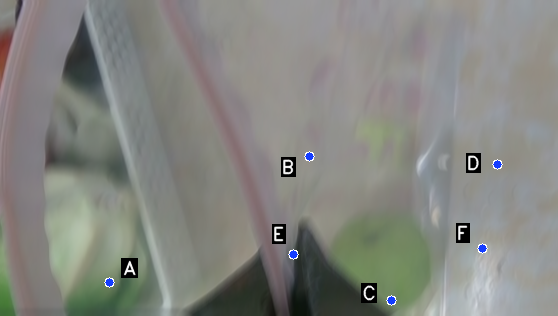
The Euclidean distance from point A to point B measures 177 mm.
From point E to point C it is 239 mm.
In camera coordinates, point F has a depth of 332 mm.
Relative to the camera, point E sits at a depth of 112 mm.
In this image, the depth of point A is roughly 311 mm.
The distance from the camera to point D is 336 mm.
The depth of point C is 322 mm.
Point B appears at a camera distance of 366 mm.
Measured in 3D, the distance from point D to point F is 67 mm.
